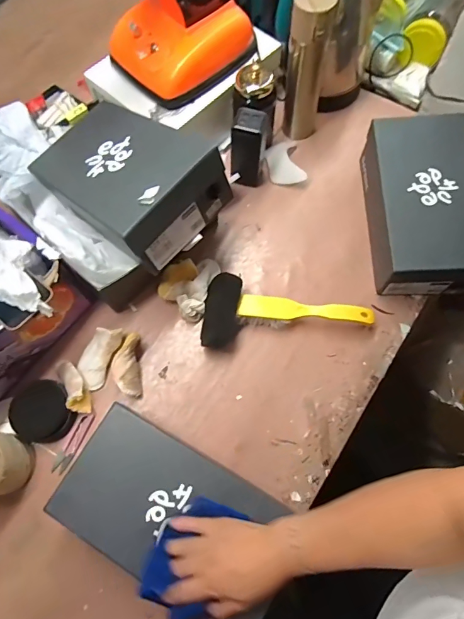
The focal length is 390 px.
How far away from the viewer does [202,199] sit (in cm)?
56.3

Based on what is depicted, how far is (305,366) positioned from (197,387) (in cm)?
18.0

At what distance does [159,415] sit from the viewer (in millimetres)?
608

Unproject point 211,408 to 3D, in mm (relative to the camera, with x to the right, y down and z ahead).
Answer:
(-33, 160, 609)

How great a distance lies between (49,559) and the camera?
21.56 inches

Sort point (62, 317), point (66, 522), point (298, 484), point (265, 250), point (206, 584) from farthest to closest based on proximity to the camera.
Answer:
point (265, 250)
point (62, 317)
point (298, 484)
point (66, 522)
point (206, 584)

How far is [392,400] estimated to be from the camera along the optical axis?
111.1 cm

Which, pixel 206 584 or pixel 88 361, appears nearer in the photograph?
pixel 206 584

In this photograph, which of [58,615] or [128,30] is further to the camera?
[128,30]

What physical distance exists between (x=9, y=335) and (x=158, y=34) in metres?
0.534

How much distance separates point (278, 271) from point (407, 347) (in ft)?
1.868

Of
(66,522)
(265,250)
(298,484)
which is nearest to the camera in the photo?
(66,522)

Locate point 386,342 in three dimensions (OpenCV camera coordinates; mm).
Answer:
(258, 56, 638)

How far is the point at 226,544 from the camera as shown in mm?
420

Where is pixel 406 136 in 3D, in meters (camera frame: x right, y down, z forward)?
(0.292, -0.288, 0.657)

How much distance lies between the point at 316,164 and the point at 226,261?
0.266 metres

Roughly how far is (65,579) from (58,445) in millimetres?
187

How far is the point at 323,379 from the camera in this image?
61.6cm

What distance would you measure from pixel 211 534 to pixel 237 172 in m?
0.588

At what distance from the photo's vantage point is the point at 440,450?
1078mm

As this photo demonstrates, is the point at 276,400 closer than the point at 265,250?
Yes

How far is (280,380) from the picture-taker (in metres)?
0.623

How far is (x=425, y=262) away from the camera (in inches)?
22.92
